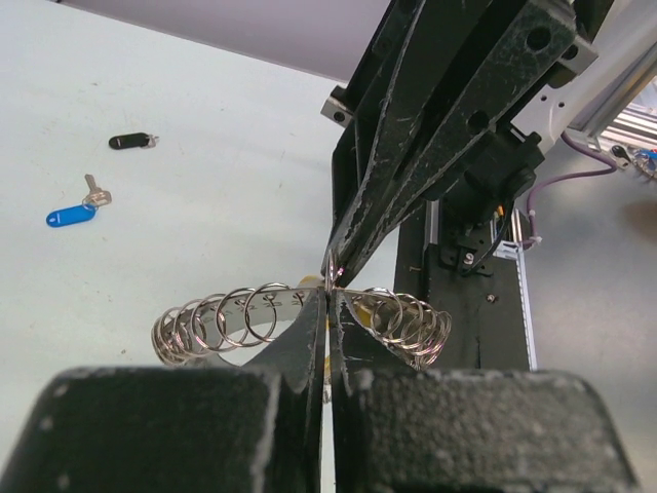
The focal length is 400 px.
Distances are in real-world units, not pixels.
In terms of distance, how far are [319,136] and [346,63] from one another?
0.22 metres

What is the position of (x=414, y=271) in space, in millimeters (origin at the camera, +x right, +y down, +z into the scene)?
(102, 28, 500)

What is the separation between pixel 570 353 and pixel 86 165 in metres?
0.61

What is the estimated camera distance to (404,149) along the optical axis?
0.15 m

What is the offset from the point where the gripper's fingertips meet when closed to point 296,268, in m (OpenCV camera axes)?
(-0.039, 0.004, 0.306)

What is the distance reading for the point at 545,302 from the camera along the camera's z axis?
1.613ft

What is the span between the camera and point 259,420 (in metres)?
0.03

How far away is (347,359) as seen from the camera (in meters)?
0.08

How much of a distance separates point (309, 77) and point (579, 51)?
0.58 m

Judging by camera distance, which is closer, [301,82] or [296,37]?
[301,82]

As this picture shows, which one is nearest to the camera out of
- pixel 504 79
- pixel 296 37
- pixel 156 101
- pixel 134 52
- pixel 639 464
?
pixel 504 79

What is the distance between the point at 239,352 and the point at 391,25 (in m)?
0.31

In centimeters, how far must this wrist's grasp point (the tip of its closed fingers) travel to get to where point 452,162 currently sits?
7.3

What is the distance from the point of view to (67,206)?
44.5 centimetres

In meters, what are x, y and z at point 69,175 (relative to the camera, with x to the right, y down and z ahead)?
(-0.311, -0.088, 0.470)

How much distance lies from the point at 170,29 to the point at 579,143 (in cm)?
77.0

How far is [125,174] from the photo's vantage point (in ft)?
1.60

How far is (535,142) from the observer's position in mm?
405

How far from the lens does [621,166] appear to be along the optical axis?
0.69 metres

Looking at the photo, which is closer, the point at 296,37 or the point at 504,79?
the point at 504,79

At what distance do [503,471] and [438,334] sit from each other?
16.5 centimetres

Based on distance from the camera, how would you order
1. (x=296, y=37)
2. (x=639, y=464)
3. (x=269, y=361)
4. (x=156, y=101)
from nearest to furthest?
1. (x=269, y=361)
2. (x=639, y=464)
3. (x=156, y=101)
4. (x=296, y=37)

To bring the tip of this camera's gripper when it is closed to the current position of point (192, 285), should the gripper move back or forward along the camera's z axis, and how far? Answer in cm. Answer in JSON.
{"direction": "forward", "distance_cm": 27.0}

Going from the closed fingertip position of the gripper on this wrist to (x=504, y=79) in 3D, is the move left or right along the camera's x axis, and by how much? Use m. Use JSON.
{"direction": "right", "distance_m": 0.065}

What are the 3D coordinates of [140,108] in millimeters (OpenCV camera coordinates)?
(-268, -197, 556)

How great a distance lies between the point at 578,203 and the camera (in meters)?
0.61
